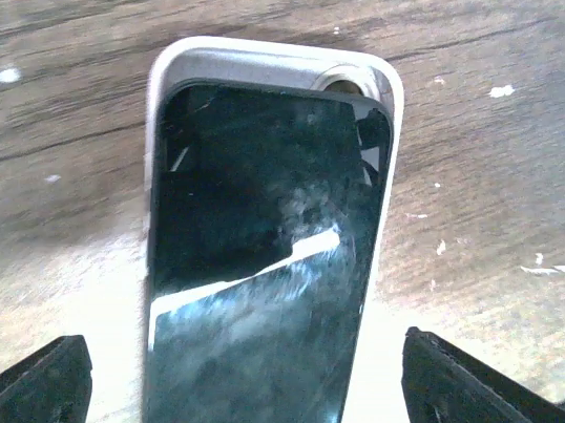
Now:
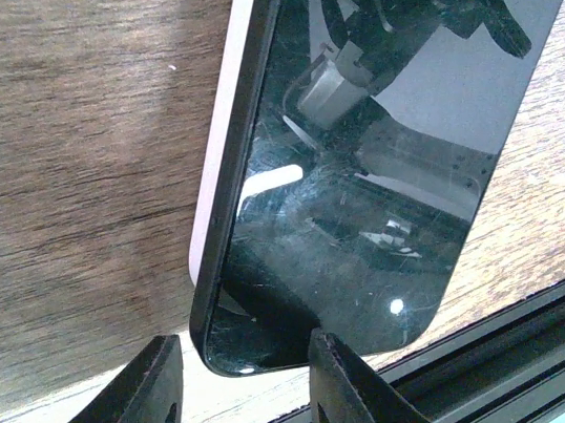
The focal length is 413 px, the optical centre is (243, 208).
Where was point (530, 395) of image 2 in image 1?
out of view
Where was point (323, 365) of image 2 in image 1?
on the gripper
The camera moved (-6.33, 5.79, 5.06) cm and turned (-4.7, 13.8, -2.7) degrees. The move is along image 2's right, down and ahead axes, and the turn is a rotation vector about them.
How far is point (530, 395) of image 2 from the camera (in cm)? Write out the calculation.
In image 1: out of view, so can't triangulate
Estimated depth ≈ 20.5 cm
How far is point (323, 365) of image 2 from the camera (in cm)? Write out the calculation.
In image 1: it moves with the camera, so can't triangulate
Estimated depth ≈ 8.5 cm
